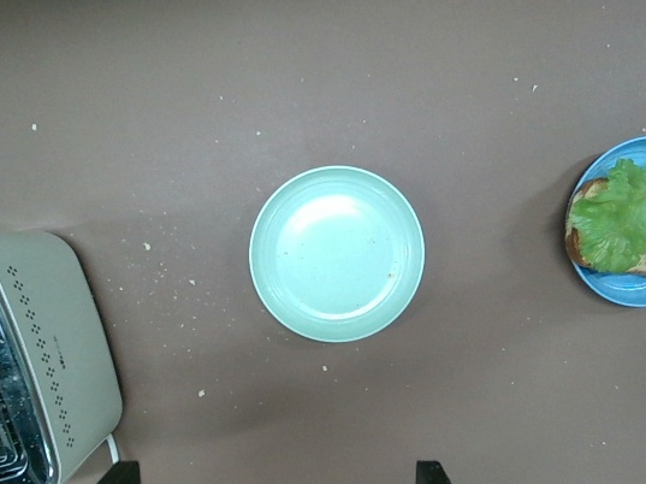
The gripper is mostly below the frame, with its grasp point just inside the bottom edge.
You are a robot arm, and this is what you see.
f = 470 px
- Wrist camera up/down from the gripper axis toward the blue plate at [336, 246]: up
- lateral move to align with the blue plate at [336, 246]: 0.04 m right
